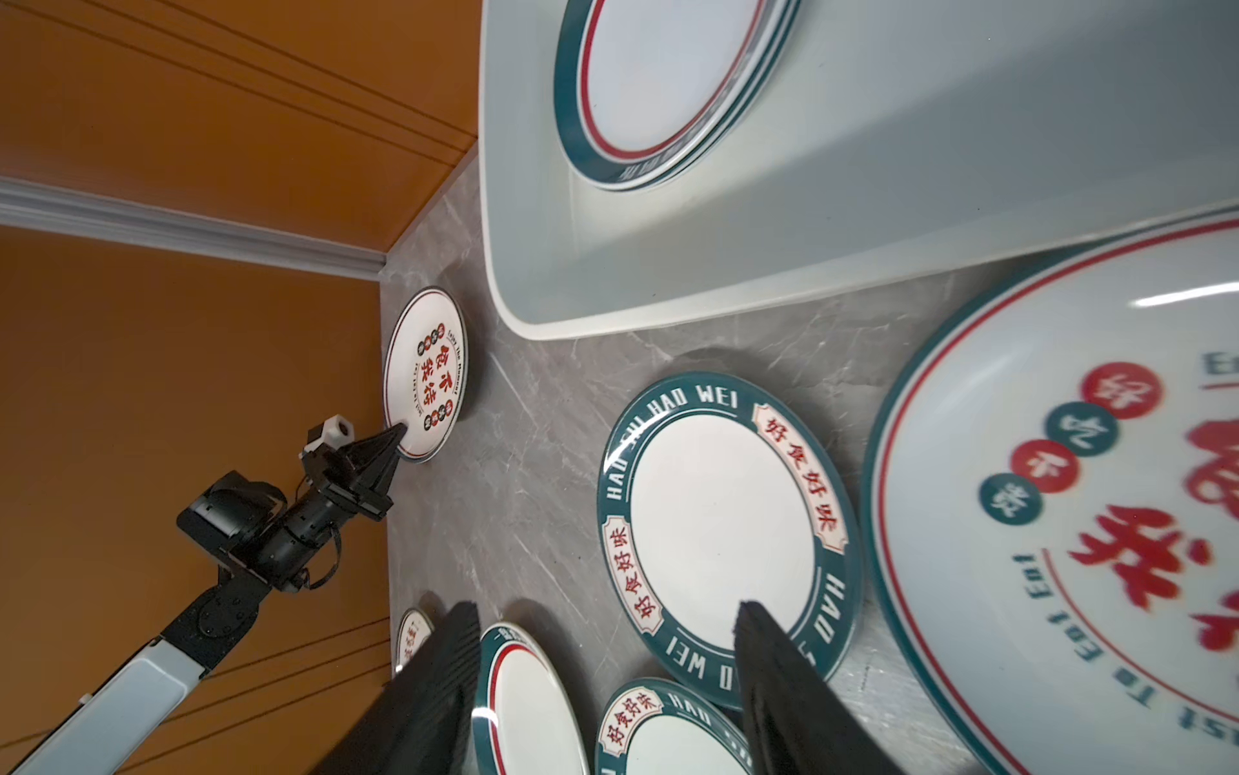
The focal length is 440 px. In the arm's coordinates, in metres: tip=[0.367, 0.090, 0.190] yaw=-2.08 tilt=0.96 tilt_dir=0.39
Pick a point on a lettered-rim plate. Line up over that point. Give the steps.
Lettered-rim plate: at (694, 660)
Going straight down, the gripper lands at: (855, 508)
Offset right in the image ≈ -0.098 m
Offset up in the image ≈ -0.104 m
Image right, in the arm's axes = (cos(yaw), sin(yaw)) = (cos(-2.08), sin(-2.08)) = (-0.487, -0.873)
Image up, in the arm's axes = (-sin(yaw), cos(yaw)) = (0.873, -0.487)
Move = offset right · image right + offset up · image up = -0.098 · (-0.487, -0.873) + (-0.104) · (0.873, -0.487) = (-0.043, 0.136) m
New position = tip + move = (0.367, 0.090) + (-0.043, 0.136) = (0.324, 0.226) m
Distance to move = √((-0.043)² + 0.136²) = 0.143 m
Lined up already (within 0.02 m)? 0.143 ≥ 0.02, so no
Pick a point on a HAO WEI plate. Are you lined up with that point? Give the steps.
HAO WEI plate: at (725, 512)
Going straight down, the gripper lands at: (855, 508)
Offset right in the image ≈ -0.078 m
Offset up in the image ≈ -0.016 m
Image right, in the arm's axes = (cos(yaw), sin(yaw)) = (cos(-2.08), sin(-2.08)) = (-0.487, -0.873)
Image up, in the arm's axes = (-sin(yaw), cos(yaw)) = (0.873, -0.487)
Move = offset right · image right + offset up · image up = -0.078 · (-0.487, -0.873) + (-0.016) · (0.873, -0.487) = (0.024, 0.076) m
New position = tip + move = (0.367, 0.090) + (0.024, 0.076) = (0.391, 0.166) m
Distance to move = √(0.024² + 0.076²) = 0.080 m
Lined up (within 0.02 m)? 0.080 ≥ 0.02, so no
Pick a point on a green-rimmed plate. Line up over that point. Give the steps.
Green-rimmed plate: at (664, 733)
Going straight down, the gripper lands at: (855, 508)
Offset right in the image ≈ -0.129 m
Offset up in the image ≈ -0.163 m
Image right, in the arm's axes = (cos(yaw), sin(yaw)) = (cos(-2.08), sin(-2.08)) = (-0.487, -0.873)
Image up, in the arm's axes = (-sin(yaw), cos(yaw)) = (0.873, -0.487)
Move = offset right · image right + offset up · image up = -0.129 · (-0.487, -0.873) + (-0.163) · (0.873, -0.487) = (-0.079, 0.192) m
New position = tip + move = (0.367, 0.090) + (-0.079, 0.192) = (0.288, 0.282) m
Distance to move = √((-0.079)² + 0.192²) = 0.208 m
Lined up already (within 0.02 m)? 0.208 ≥ 0.02, so no
